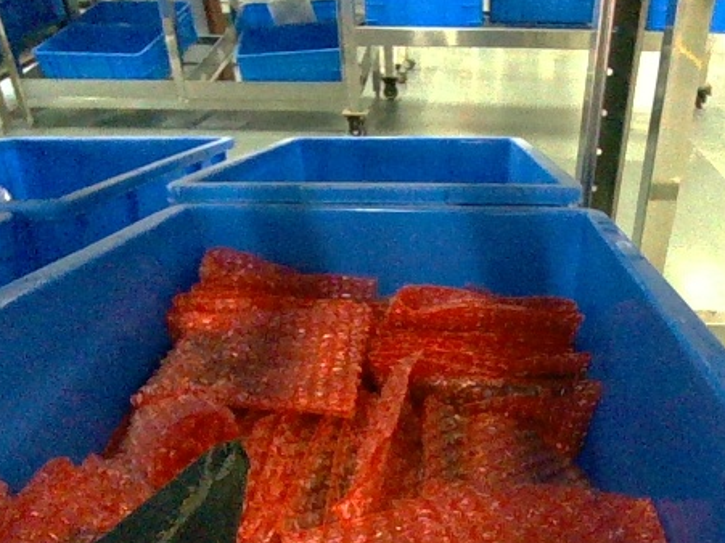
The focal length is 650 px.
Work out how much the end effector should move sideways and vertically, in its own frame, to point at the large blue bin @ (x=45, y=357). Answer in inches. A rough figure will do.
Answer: 9 inches left / 5 inches down
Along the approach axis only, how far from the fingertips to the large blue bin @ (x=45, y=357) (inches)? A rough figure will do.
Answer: 8 inches
